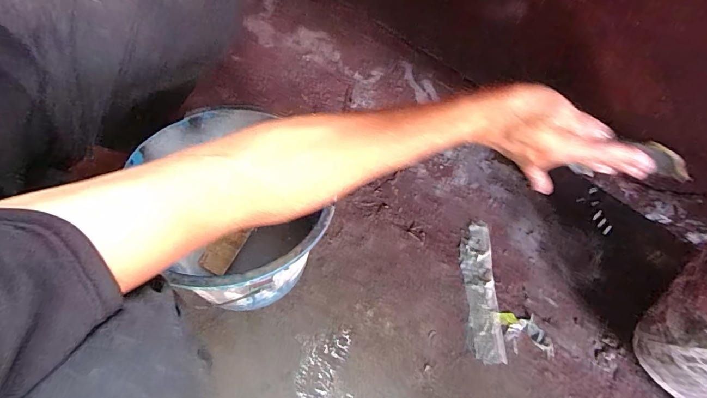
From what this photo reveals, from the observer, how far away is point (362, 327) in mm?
639

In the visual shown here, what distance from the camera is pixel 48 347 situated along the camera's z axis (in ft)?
0.65

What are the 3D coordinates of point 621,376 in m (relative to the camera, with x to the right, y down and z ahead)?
(0.431, 0.285, 0.621)

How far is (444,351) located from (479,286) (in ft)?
0.44

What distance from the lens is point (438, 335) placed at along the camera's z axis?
0.64 metres

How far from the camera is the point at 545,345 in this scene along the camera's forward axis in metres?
0.64

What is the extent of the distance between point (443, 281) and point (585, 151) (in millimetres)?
382

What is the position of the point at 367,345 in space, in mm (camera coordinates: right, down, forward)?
(23, 238, 625)

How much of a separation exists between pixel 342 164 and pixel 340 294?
37.9 cm

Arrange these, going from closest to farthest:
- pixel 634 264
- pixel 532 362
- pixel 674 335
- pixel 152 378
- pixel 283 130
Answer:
pixel 152 378
pixel 283 130
pixel 674 335
pixel 532 362
pixel 634 264

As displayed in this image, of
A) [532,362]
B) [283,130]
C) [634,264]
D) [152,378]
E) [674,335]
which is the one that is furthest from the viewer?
[634,264]

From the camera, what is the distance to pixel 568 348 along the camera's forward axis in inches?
25.23

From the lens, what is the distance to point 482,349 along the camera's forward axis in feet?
2.08

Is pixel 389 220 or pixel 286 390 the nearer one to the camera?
pixel 286 390

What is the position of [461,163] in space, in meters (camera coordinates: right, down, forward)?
(0.229, -0.075, 0.819)

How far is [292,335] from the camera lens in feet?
2.03

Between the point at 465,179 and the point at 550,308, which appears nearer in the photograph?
the point at 550,308

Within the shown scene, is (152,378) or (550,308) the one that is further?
(550,308)

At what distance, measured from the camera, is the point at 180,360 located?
225mm

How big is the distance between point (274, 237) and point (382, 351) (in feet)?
0.83

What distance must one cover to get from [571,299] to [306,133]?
59.5 cm

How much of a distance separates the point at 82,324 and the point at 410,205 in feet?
2.03

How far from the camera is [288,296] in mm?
650
